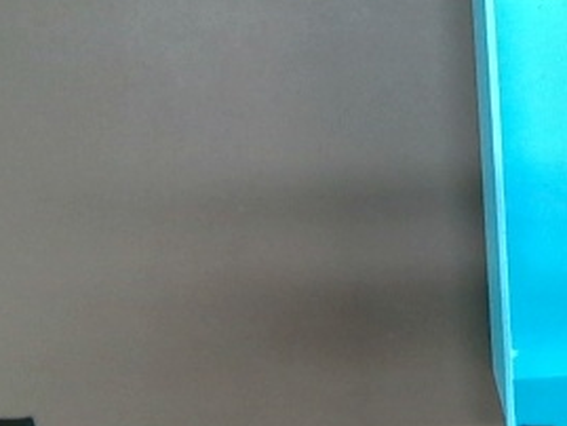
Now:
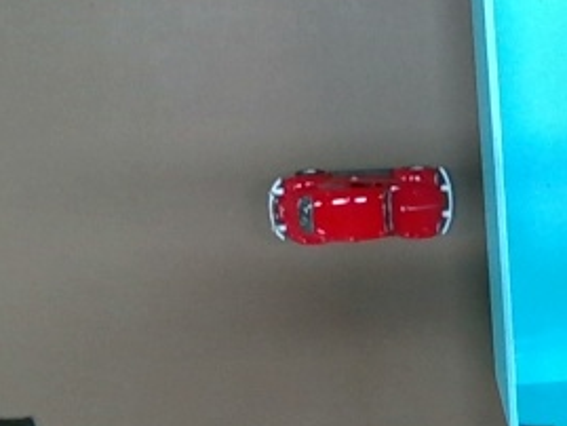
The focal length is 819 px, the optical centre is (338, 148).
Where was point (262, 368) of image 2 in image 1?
[267, 361]
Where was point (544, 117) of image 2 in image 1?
[543, 120]
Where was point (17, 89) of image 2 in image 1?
[35, 87]
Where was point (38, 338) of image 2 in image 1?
[51, 329]
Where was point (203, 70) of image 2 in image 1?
[215, 71]
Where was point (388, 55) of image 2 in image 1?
[393, 59]
